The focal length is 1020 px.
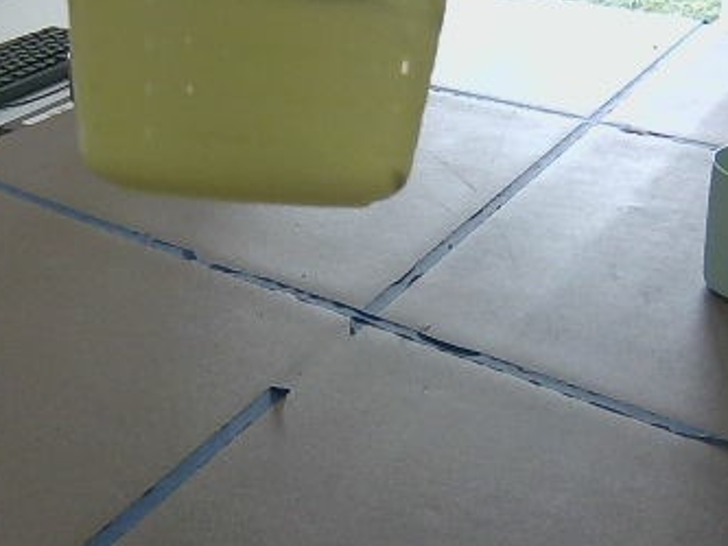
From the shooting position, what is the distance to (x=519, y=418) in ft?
1.762

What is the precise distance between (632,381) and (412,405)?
0.412 feet

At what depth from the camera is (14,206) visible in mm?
735

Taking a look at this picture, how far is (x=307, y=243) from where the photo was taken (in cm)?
69.9

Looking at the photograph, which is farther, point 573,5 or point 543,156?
point 573,5

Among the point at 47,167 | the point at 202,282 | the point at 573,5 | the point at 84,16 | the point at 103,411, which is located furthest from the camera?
the point at 573,5

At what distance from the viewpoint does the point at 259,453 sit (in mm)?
502

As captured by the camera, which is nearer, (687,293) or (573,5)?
(687,293)

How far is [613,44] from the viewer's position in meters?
1.141

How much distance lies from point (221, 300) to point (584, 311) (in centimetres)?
22.3

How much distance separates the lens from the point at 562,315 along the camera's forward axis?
2.062 ft

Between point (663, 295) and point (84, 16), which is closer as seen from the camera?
point (84, 16)

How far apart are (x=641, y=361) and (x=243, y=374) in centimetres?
22.5

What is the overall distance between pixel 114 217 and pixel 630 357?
0.367 m

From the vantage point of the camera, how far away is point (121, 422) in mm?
517

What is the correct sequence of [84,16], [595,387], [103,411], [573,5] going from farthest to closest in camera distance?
[573,5], [595,387], [103,411], [84,16]

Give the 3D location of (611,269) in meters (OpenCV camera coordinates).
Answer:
(0.161, -0.002, 0.681)

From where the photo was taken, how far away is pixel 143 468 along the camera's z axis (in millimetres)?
488

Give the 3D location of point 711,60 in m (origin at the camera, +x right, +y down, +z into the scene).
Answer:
(0.366, -0.225, 1.103)

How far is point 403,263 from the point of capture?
0.679 m

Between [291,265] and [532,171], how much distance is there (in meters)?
0.250

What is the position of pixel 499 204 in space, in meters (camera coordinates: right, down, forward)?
(0.100, -0.051, 0.764)

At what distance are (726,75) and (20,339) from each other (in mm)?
779
